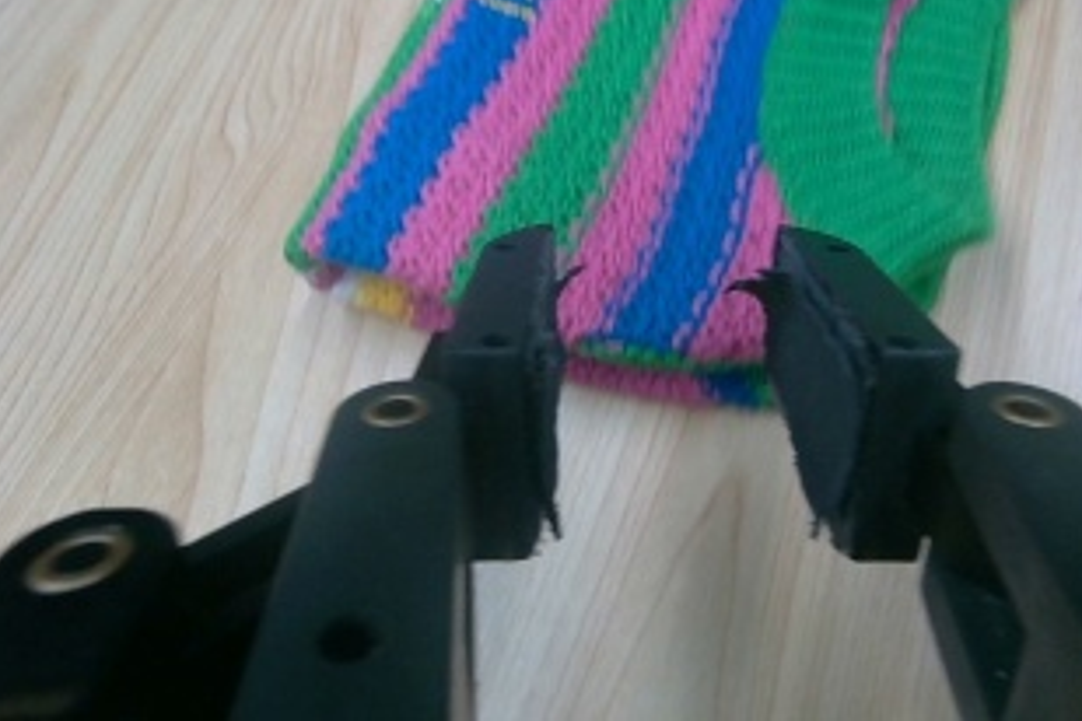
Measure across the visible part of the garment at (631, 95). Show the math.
Physical size ≈ 12.6 cm
Opposite edges: (398, 50), (982, 164)
Apparent size = √((982 − 398)² + (164 − 50)²) = 595 px
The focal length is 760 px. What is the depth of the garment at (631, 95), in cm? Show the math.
Depth = focal length × physical size ÷ apparent size = 760 × 12.6 ÷ 595 = 16.1 cm
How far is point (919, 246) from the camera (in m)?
0.140
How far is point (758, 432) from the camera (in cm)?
14.3
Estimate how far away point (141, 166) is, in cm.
21.3
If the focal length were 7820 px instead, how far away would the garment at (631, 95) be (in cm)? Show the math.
Depth = focal length × physical size ÷ apparent size = 7820 × 12.6 ÷ 595 = 165.6 cm
